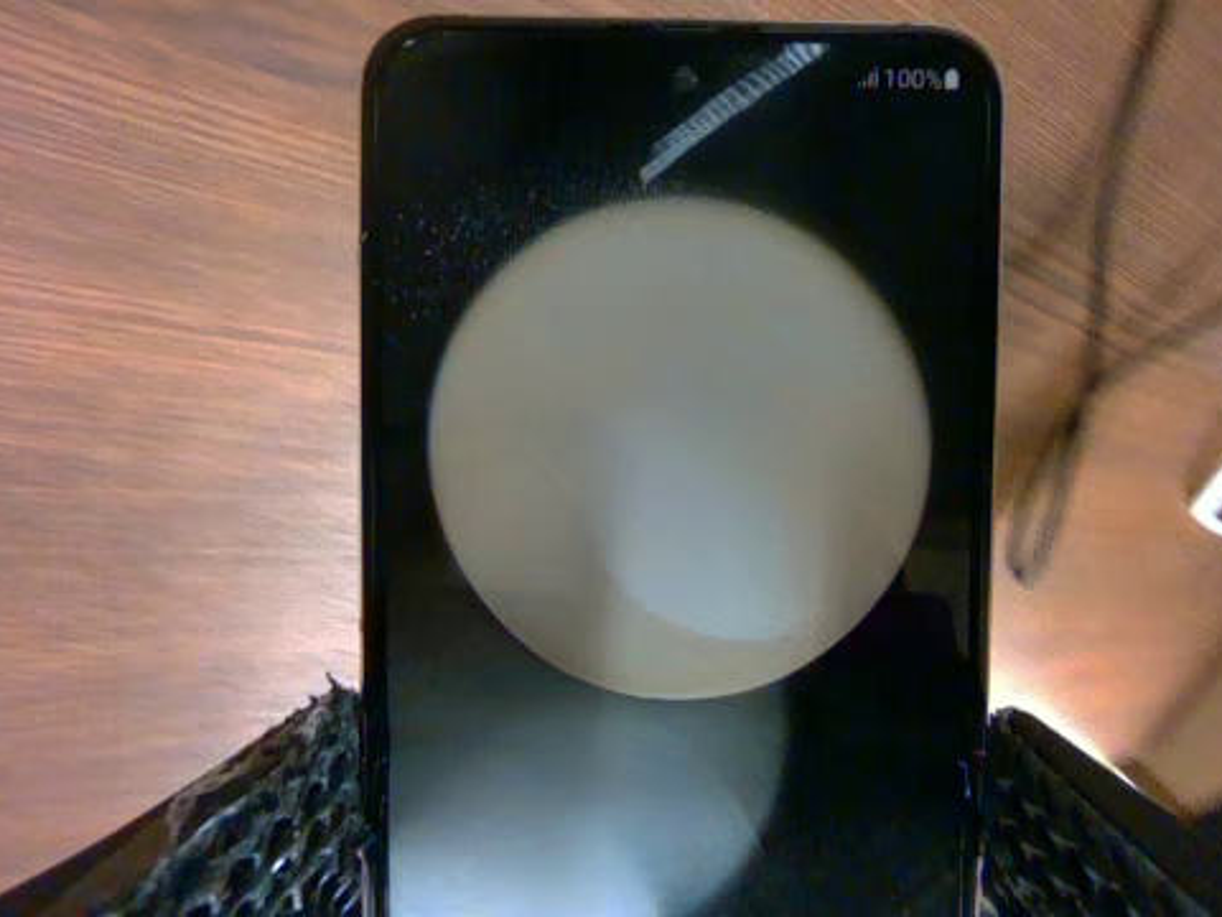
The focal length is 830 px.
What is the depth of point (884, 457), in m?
0.090
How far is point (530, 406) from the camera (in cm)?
8.7
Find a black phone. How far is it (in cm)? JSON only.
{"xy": [678, 194], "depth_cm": 8.5}
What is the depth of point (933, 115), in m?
0.086
